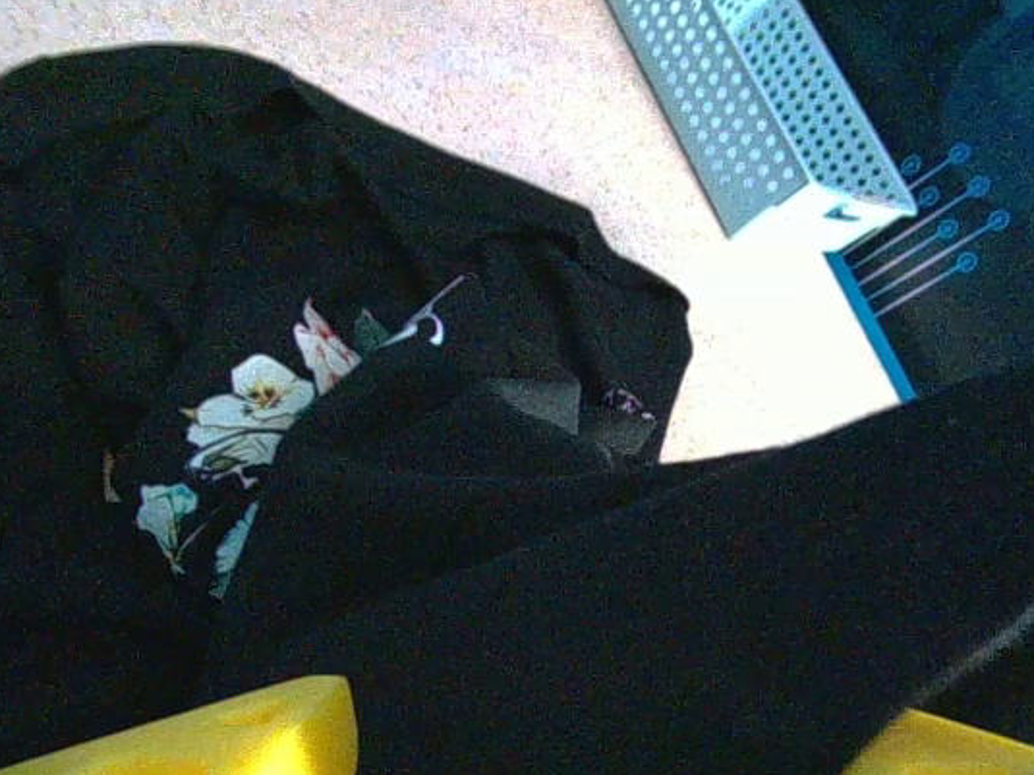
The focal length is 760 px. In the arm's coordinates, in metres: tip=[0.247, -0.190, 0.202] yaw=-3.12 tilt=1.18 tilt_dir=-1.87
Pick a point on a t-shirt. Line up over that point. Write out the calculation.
T-shirt: pixel (105, 269)
Where the gripper would land: (559, 717)
Gap right in the picture ≈ -0.075 m
Gap up in the picture ≈ 0.159 m
Picture right, in the arm's axes = (cos(yaw), sin(yaw)) = (cos(-3.12), sin(-3.12)) = (-1.000, -0.022)
Picture up, in the arm's axes = (-sin(yaw), cos(yaw)) = (0.022, -1.000)
Move = gap right × picture right + gap up × picture up = -0.075 × (-1.000, -0.022) + 0.159 × (0.022, -1.000) = (0.078, -0.157) m
Goal = tip + move = (0.247, -0.190) + (0.078, -0.157) = (0.325, -0.347) m
Distance to move = √(0.078² + (-0.157)²) = 0.175 m
Lined up before moving (within 0.02 m)? 0.175 ≥ 0.02, so no
